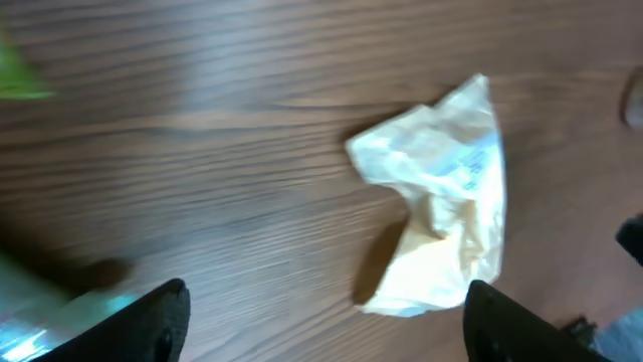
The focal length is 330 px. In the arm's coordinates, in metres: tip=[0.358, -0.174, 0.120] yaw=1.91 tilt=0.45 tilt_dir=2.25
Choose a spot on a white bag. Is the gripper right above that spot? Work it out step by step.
White bag: at (429, 155)
Where the gripper would land: (237, 176)
Offset right in the picture ~ 0.123 m
Offset up in the picture ~ 0.011 m
Picture right, in the arm's axes = (cos(yaw), sin(yaw)) = (cos(1.91), sin(1.91)) = (-0.333, 0.943)
Picture up, in the arm's axes = (-sin(yaw), cos(yaw)) = (-0.943, -0.333)
Move = offset right * picture right + offset up * picture up = 0.123 * (-0.333, 0.943) + 0.011 * (-0.943, -0.333) = (-0.051, 0.112) m
New position = tip + move = (0.358, -0.174) + (-0.051, 0.112) = (0.307, -0.062) m
Length of the move = sqrt((-0.051)**2 + 0.112**2) = 0.123 m
Lined up (within 0.02 m)? 0.123 >= 0.02, so no
